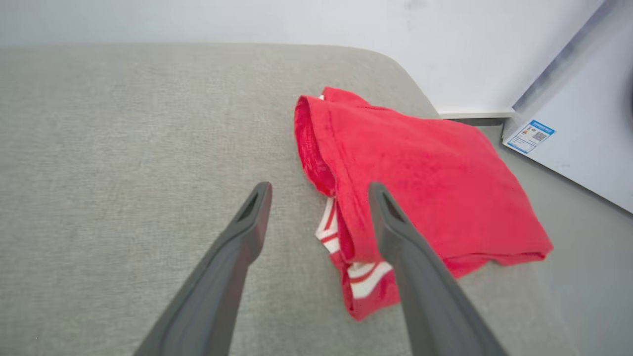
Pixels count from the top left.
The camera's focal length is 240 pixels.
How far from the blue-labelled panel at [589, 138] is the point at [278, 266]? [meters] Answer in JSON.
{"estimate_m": 0.947}
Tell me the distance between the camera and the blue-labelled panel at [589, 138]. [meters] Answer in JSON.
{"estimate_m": 0.648}
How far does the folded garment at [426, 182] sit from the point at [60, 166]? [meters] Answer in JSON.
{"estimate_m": 0.285}
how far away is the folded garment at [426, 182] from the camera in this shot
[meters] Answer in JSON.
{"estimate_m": 0.187}
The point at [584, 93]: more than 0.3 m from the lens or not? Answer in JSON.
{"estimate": true}
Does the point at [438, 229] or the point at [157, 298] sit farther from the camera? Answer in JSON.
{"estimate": "point at [438, 229]"}
